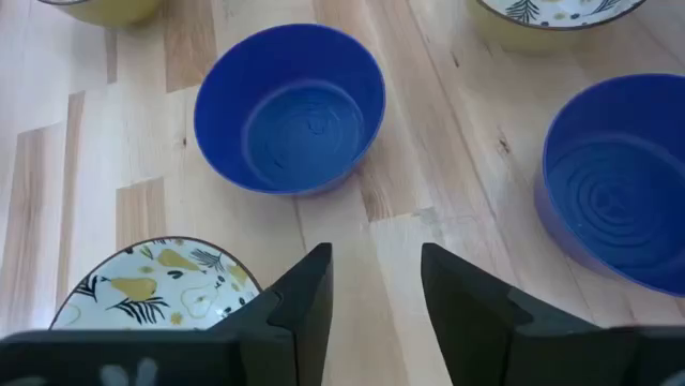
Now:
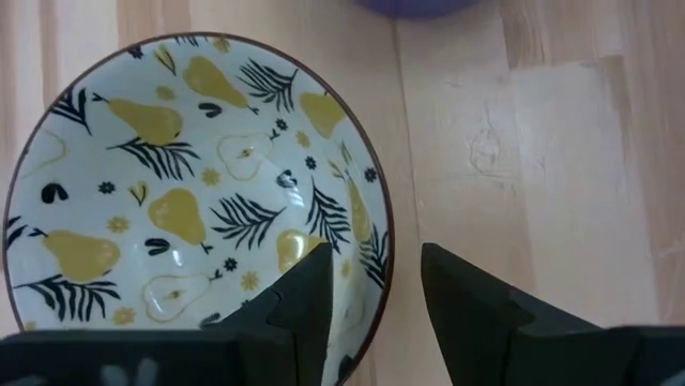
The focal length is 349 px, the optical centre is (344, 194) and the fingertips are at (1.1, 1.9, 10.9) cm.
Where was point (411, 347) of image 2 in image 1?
out of view
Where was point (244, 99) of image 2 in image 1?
[196, 266]
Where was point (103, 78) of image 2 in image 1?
[108, 268]
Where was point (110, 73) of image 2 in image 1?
[113, 264]
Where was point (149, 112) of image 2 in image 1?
[135, 282]
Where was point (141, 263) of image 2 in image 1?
out of view
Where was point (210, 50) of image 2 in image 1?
[173, 245]
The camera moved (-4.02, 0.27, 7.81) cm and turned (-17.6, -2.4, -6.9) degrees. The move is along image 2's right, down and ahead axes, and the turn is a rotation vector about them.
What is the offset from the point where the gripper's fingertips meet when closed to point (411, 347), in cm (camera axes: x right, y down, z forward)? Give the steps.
Same point in image 1: out of view, so can't triangulate
Depth by eye ~ 13.9 cm
Right of the camera = (x - centre x) * depth / focal length = (411 - 344) * 13.9 / 349 = 2.7 cm
Down from the camera = (y - centre y) * depth / focal length = (347 - 194) * 13.9 / 349 = 6.1 cm
Offset = (right, down, depth) - fingertips = (2.7, 6.1, 13.9) - (1.1, 1.9, 10.9) = (1.6, 4.2, 3.0) cm
If I closed now, would that point be between the fingertips? no
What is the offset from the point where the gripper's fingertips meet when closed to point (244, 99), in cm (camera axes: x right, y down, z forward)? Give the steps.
Same point in image 1: (196, 266)
Lens distortion: small
Without the rotation = (196, 266) rotated by (17.6, 2.4, 6.9) degrees = (213, 141)
Shift in y = 141 - 99 = 42 px
Pixels from centre = 141 - 194 = -53 px
Depth = (focal length * move down - pixels from centre * move ahead) / shift = (349 * 0.27 - (-53) * 7.81) / 42 = (94.23 - (-413.93)) / 42 = 508.16 / 42 = 12.1 cm
Right of the camera = (x - centre x) * depth / focal length = (244 - 344) * 12.1 / 349 = -3.5 cm
Down from the camera = (y - centre y) * depth / focal length = (99 - 194) * 12.1 / 349 = -3.3 cm
Offset = (right, down, depth) - fingertips = (-3.5, -3.3, 12.1) - (1.1, 1.9, 10.9) = (-4.6, -5.2, 1.2) cm
If I closed now, would that point be between the fingertips? no
